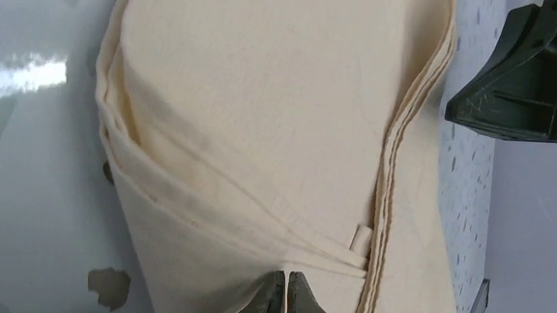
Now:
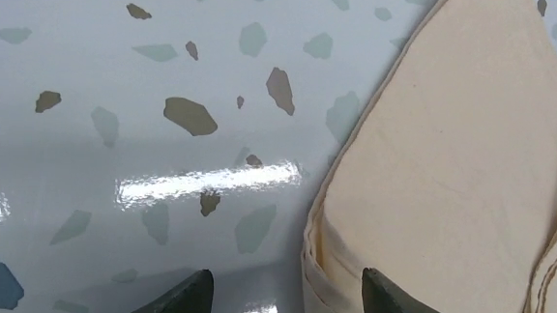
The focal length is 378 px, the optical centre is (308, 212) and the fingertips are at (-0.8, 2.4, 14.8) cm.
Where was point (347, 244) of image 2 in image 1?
[175, 106]
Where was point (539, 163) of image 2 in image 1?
[390, 13]
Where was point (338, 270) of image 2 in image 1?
[168, 147]
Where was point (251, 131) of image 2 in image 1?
out of view
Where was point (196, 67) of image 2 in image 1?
out of view
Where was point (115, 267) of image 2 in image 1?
out of view
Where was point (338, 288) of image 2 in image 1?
[173, 175]
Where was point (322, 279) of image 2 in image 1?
[145, 166]
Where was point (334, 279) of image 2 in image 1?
[163, 162]
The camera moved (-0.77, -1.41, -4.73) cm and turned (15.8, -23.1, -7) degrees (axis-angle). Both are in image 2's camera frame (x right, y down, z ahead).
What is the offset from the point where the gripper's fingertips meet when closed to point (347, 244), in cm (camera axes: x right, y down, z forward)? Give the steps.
In image 1: (175, 106)
Lens distortion: small
Without the rotation = (175, 106) rotated by (-15.8, 23.1, 7) degrees = (341, 211)
Parallax in y = 211 - 244 = -33 px
Pixels from centre = 211 - 212 = -1 px
Depth = (focal length * move down - pixels from centre * move ahead) / parallax = (378 * (-1.41) - (-1) * (-4.73)) / (-33) = (-532.98 - 4.73) / (-33) = -537.71 / (-33) = 16.3 cm
Right of the camera = (x - centre x) * depth / focal length = (347 - 308) * 16.3 / 378 = 1.7 cm
Down from the camera = (y - centre y) * depth / focal length = (244 - 212) * 16.3 / 378 = 1.4 cm
Offset = (right, down, depth) - fingertips = (1.7, 1.4, 16.3) - (-0.8, 2.4, 14.8) = (2.5, -1.0, 1.5) cm
If I closed now, would that point be between the fingertips? no
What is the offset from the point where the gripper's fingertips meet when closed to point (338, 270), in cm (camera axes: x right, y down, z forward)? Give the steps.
In image 1: (168, 147)
Lens distortion: small
Without the rotation = (168, 147) rotated by (-15.8, 23.1, 7) degrees = (330, 248)
Parallax in y = 248 - 270 = -22 px
Pixels from centre = 248 - 212 = 36 px
Depth = (focal length * move down - pixels from centre * move ahead) / parallax = (378 * (-1.41) - 36 * (-4.73)) / (-22) = (-532.98 - (-170.28)) / (-22) = -362.7 / (-22) = 16.5 cm
Right of the camera = (x - centre x) * depth / focal length = (338 - 308) * 16.5 / 378 = 1.3 cm
Down from the camera = (y - centre y) * depth / focal length = (270 - 212) * 16.5 / 378 = 2.5 cm
Offset = (right, down, depth) - fingertips = (1.3, 2.5, 16.5) - (-0.8, 2.4, 14.8) = (2.1, 0.1, 1.7) cm
If I closed now, would that point be between the fingertips? maybe
